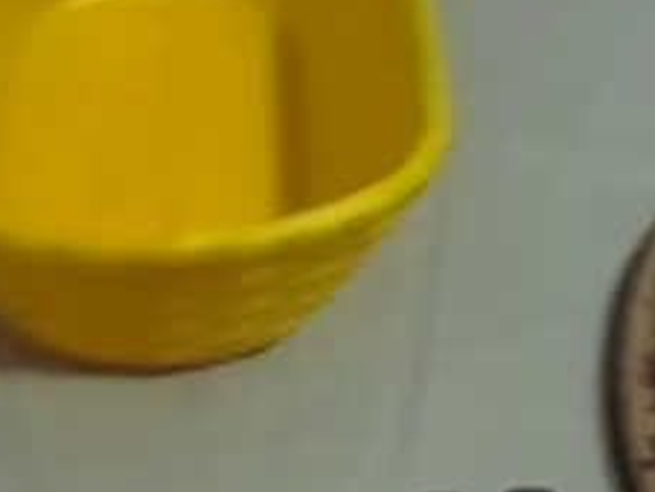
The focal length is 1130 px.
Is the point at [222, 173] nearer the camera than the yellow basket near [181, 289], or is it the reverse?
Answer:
the yellow basket near [181, 289]
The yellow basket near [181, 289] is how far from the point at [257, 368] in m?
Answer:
approximately 0.095m
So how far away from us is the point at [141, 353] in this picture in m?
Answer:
approximately 0.417m
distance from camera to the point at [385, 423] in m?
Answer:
approximately 0.448m
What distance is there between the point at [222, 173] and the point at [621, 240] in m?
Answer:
approximately 0.188m
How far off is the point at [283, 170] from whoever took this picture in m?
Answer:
approximately 0.497m
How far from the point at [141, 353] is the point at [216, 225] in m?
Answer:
approximately 0.081m
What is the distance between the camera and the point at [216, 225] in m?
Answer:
approximately 0.477m
